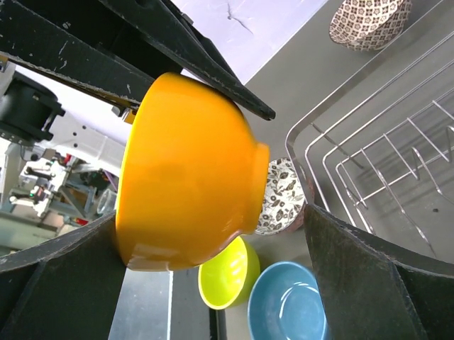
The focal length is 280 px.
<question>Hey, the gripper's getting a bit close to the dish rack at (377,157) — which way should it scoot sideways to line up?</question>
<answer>right</answer>
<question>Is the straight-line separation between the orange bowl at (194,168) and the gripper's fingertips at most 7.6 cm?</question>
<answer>yep</answer>
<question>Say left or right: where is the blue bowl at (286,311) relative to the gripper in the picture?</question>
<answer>right</answer>
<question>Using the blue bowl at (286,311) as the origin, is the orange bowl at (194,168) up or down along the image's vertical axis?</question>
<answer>up</answer>
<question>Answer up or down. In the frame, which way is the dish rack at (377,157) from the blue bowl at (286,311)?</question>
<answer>up</answer>
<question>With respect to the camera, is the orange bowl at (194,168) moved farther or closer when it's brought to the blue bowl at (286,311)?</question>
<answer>farther</answer>
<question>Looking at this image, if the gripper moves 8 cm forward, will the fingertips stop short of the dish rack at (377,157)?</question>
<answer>yep</answer>
